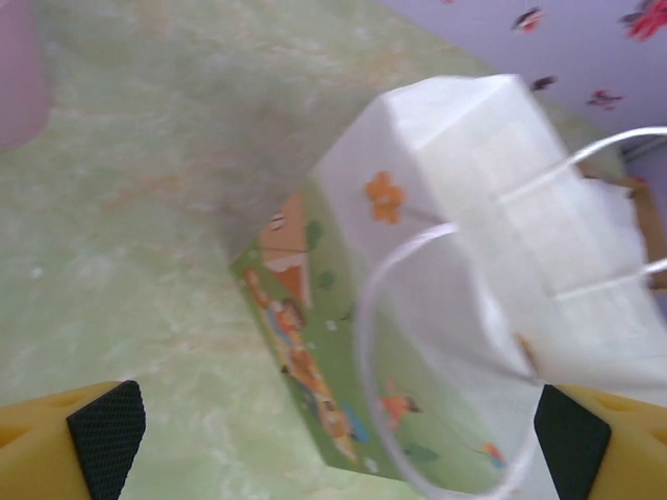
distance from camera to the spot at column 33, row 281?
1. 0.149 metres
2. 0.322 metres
2
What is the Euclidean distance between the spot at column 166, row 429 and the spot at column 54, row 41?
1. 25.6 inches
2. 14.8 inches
2
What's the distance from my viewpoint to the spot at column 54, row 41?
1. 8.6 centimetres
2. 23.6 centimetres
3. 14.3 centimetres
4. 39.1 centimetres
4
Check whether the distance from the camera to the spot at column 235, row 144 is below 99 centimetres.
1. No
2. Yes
2
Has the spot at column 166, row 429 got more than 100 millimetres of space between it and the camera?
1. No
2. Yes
2
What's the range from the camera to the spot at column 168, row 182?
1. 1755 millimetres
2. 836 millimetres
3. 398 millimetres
3
